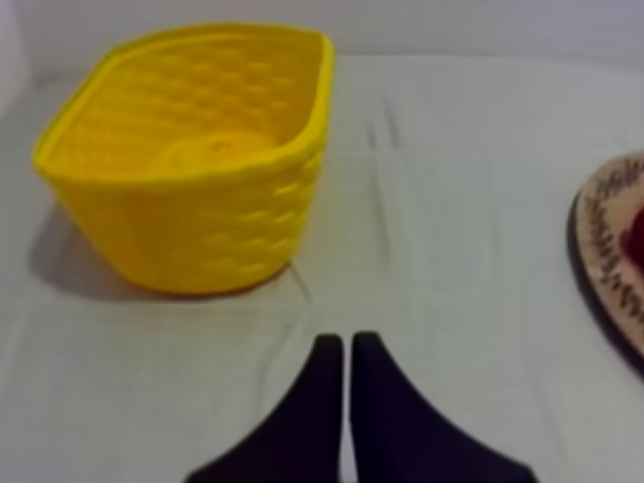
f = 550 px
pixel (605, 221) depth estimate = 42.3 cm
real distance pixel (473, 171) to pixel (31, 298) = 40.8 cm
measured depth of pixel (438, 171) = 50.3 cm
pixel (31, 298) depth = 39.8 cm
larger camera distance pixel (620, 305) or pixel (473, 171) = pixel (473, 171)
